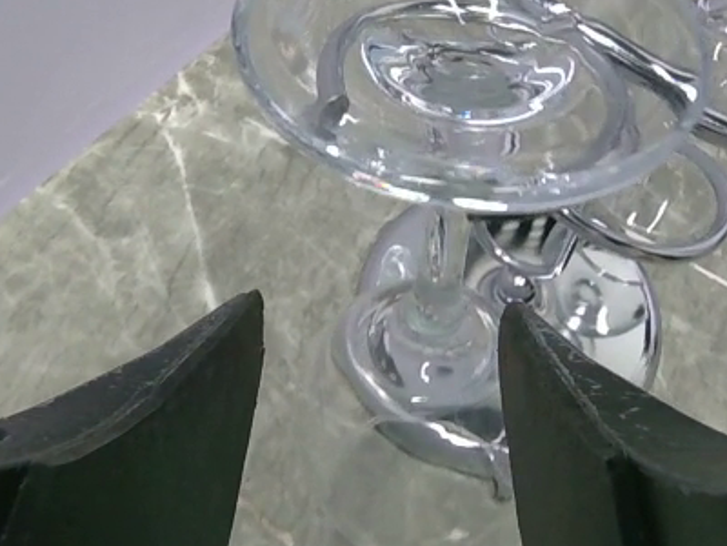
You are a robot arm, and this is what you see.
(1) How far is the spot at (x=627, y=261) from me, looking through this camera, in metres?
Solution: 0.350 m
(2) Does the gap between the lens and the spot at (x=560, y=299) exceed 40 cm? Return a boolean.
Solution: false
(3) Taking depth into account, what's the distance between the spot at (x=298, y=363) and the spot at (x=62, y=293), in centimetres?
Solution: 12.2 cm
